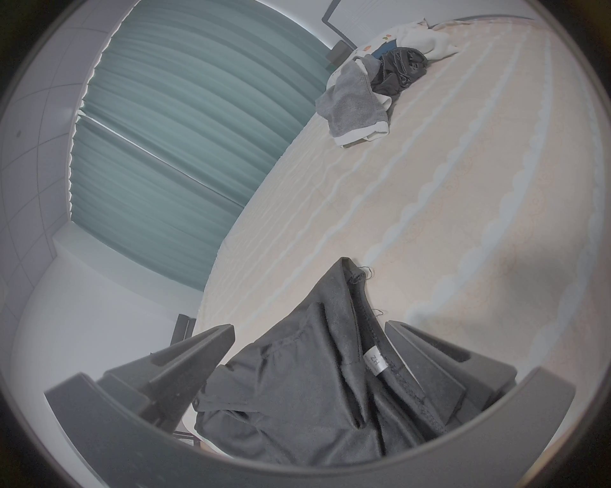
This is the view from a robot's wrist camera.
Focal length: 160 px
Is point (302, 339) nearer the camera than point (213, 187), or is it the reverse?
point (302, 339)
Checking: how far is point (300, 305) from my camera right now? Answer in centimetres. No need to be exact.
20
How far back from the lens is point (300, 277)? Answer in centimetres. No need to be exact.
25
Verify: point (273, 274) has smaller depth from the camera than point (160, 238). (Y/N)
Y
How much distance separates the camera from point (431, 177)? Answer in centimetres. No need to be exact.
14
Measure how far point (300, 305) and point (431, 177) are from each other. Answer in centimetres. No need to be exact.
21
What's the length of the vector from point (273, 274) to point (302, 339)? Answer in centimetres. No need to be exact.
17
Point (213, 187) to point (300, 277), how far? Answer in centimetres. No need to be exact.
163
